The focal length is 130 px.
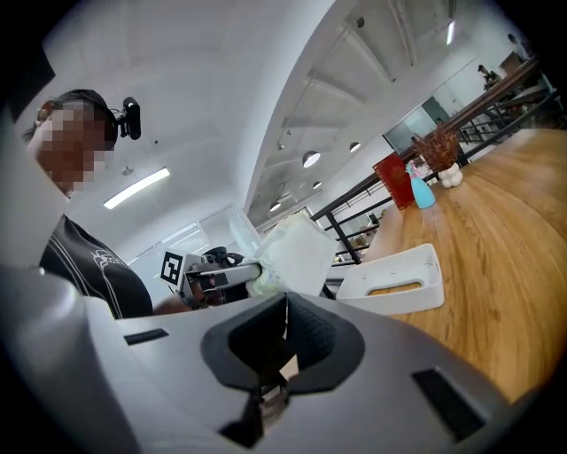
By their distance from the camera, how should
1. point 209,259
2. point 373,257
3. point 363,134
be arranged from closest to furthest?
point 209,259 → point 373,257 → point 363,134

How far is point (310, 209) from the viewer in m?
6.166

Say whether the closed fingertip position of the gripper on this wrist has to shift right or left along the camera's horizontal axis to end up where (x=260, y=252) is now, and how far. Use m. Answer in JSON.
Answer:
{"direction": "left", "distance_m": 0.034}

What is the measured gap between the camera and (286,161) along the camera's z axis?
4.381 meters

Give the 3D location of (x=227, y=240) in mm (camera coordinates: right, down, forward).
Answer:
(-1379, 311, 3013)

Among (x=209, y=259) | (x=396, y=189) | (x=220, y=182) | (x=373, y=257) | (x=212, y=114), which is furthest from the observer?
(x=220, y=182)

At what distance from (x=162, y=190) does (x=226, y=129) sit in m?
2.055

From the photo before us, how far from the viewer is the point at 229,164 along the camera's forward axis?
2.894 metres

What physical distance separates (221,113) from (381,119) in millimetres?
5701

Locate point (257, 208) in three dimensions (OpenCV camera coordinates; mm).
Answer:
(-1142, -763, 5330)

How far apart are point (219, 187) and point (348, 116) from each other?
5.100 meters

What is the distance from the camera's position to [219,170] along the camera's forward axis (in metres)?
3.210

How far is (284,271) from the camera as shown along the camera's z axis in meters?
0.180

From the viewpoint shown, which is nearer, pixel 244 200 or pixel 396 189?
pixel 396 189

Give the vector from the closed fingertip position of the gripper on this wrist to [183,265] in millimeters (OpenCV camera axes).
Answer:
(-162, 10, 80)

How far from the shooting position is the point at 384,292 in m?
0.260

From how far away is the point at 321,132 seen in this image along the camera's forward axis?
396.2cm

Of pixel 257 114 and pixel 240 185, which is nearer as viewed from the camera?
pixel 257 114

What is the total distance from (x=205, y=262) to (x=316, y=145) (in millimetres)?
5449

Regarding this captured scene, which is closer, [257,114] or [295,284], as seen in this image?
[295,284]

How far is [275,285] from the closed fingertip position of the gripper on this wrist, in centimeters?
8.5

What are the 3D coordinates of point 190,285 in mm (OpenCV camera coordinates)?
(-158, 96, 187)

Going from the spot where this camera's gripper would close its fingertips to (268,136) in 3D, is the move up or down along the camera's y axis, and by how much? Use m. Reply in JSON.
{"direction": "up", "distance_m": 1.233}

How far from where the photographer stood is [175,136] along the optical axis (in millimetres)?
1798

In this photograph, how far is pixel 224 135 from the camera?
7.704ft

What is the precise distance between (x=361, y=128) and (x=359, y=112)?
2.459 ft

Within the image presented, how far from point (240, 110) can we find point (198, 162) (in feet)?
5.524
